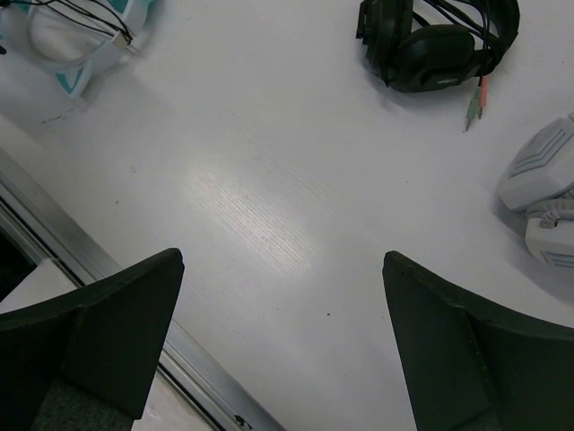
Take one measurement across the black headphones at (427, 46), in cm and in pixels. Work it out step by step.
True span ≈ 15.5 cm
Endpoints: (367, 46), (509, 46)
Span in pixels = 509 − 367 = 142 px
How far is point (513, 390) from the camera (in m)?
0.062
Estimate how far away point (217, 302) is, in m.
0.351
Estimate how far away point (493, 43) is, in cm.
36.6
